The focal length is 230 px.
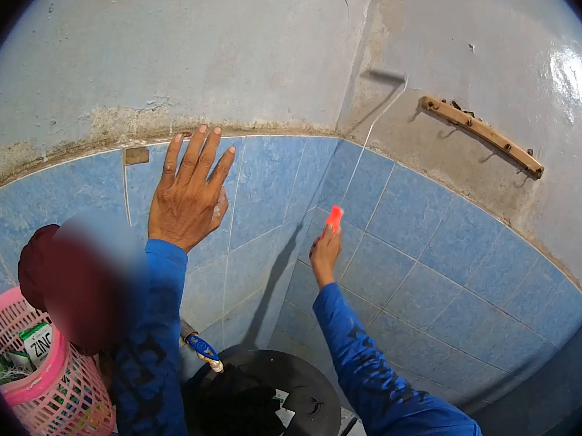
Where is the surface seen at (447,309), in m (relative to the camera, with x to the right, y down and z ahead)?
(0.543, 0.320, 0.592)

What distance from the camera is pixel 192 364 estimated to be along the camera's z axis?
494 mm

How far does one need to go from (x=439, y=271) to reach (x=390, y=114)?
508 mm

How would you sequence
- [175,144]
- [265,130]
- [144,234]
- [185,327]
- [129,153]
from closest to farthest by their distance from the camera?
1. [129,153]
2. [175,144]
3. [144,234]
4. [185,327]
5. [265,130]

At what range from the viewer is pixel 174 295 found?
24.3cm

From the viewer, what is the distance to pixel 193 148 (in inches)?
10.09

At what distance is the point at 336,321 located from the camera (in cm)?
41.0

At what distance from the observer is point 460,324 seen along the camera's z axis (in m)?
0.56

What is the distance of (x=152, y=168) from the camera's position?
232 millimetres

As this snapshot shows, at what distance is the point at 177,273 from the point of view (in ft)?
0.83

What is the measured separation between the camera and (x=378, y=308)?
75.5cm

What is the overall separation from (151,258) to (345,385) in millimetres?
373

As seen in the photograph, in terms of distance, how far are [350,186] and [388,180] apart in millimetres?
125

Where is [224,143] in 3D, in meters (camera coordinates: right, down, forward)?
(-0.102, -0.112, 0.317)

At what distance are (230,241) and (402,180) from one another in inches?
19.36

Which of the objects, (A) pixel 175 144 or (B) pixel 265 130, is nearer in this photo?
(A) pixel 175 144

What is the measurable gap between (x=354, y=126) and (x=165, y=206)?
588 mm

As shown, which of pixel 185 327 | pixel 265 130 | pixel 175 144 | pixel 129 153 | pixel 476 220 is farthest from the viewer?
pixel 476 220

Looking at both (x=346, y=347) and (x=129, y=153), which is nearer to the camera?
(x=129, y=153)

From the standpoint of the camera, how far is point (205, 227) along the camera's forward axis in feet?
0.97

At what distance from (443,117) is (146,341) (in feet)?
2.52

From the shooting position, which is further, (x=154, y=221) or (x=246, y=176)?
(x=246, y=176)

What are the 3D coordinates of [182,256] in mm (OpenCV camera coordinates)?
(-143, 50, 267)
